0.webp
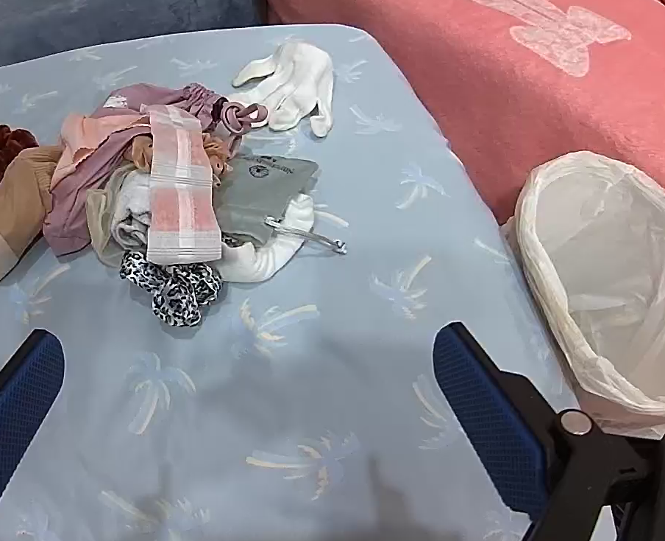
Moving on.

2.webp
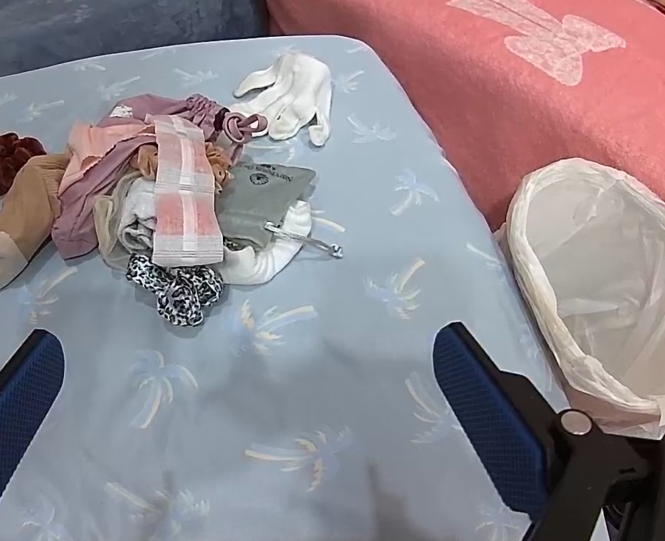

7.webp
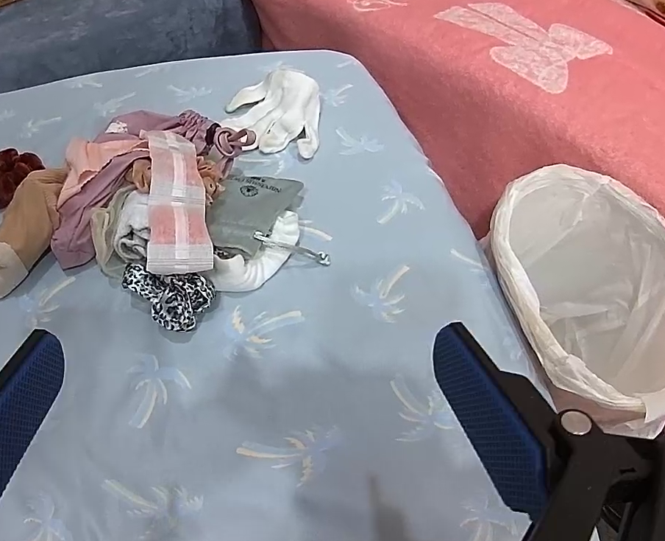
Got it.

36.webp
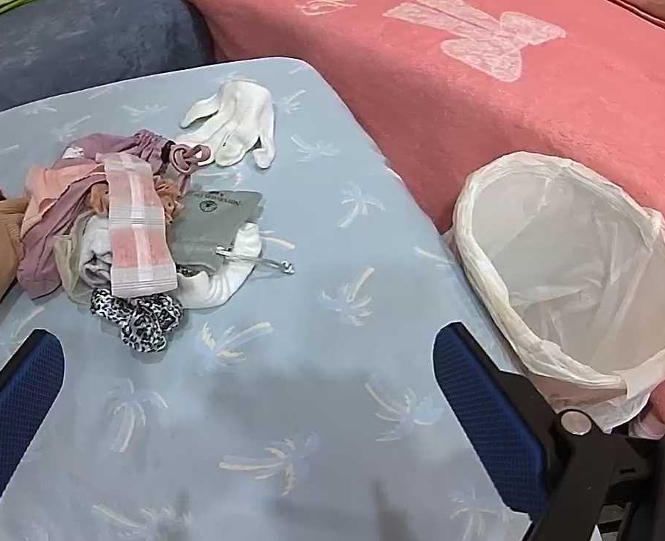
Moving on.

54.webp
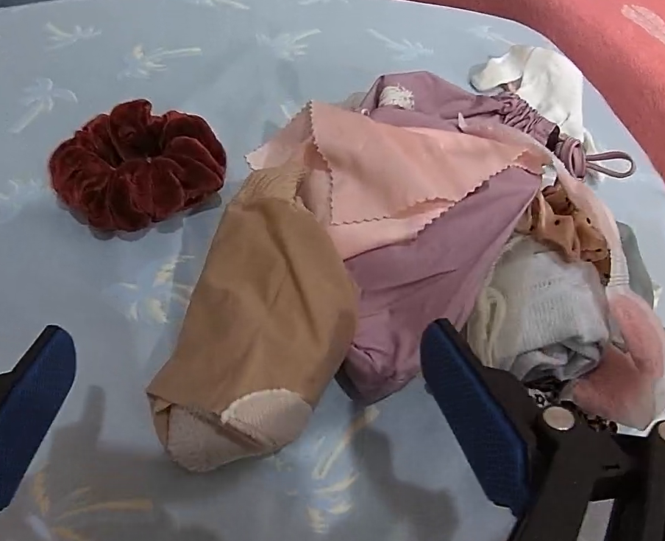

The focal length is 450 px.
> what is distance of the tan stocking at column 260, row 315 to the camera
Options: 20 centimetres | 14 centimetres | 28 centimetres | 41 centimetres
14 centimetres
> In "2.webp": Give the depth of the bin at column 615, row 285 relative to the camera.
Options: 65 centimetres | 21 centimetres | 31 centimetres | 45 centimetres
45 centimetres
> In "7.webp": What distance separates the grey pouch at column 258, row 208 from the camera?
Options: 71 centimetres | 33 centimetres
33 centimetres
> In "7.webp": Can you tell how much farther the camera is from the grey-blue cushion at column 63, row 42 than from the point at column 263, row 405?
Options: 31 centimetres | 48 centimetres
31 centimetres
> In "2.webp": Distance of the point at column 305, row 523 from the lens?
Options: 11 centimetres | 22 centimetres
22 centimetres
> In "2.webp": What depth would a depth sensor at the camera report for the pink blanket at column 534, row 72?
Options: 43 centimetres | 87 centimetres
43 centimetres
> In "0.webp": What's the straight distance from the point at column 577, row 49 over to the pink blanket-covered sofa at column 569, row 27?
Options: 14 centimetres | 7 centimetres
7 centimetres
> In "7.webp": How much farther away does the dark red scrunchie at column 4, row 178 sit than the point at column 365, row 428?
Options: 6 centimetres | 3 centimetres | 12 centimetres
6 centimetres
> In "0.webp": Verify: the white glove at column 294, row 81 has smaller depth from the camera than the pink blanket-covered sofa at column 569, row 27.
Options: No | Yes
Yes
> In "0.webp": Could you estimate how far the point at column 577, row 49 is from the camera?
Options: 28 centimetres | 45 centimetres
45 centimetres
